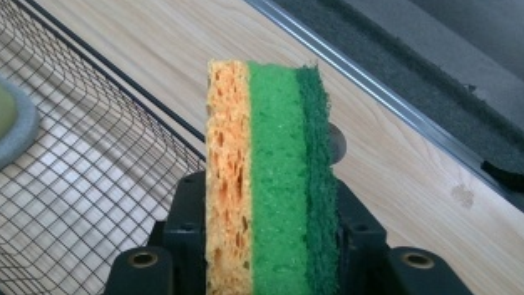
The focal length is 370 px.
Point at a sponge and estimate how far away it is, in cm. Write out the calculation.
Position in the image: (270, 183)
Edges: (206, 218), (335, 218)
Size in the image = 335 − 206 = 129 px
Real size ≈ 2.6 cm
Distance from the camera = focal length × real size ÷ size in the image = 370 × 2.6 ÷ 129 = 7.5 cm
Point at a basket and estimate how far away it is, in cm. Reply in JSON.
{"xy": [35, 222], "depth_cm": 29.0}
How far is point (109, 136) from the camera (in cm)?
32.4
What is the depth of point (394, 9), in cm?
127.8
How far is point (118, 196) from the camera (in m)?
0.308
